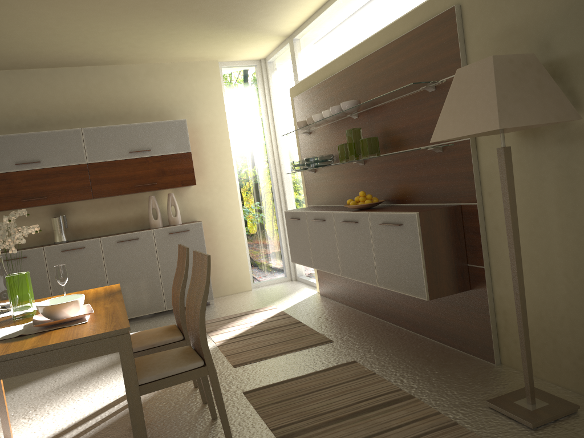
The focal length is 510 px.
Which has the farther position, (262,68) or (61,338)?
(262,68)

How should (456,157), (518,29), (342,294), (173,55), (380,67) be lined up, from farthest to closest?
(173,55) → (342,294) → (380,67) → (456,157) → (518,29)

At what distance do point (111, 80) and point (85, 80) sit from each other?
11.1 inches

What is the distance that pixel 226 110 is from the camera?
259 inches

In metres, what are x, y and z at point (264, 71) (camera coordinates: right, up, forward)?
(-0.36, 1.96, 6.70)

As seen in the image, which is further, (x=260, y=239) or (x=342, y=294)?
(x=260, y=239)

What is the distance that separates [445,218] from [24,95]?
485 centimetres

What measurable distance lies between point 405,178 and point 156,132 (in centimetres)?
322

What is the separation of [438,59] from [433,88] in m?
0.19

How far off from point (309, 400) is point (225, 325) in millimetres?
2125

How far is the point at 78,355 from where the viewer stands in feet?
7.29

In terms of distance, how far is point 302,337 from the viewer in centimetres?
435

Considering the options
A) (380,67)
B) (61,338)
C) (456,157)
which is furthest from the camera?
(380,67)

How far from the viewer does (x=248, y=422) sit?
2919mm

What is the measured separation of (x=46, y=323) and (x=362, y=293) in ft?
9.89

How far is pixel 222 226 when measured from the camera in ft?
21.3

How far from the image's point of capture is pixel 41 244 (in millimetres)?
5755

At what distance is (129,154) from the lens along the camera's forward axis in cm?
574

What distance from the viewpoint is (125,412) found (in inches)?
130

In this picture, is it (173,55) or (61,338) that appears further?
(173,55)

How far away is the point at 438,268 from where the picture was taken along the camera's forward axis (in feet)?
10.6

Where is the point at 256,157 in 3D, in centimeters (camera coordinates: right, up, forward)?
(-48, 83, 675)

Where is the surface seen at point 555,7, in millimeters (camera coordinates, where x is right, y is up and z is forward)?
(1292, 1038, 2477)
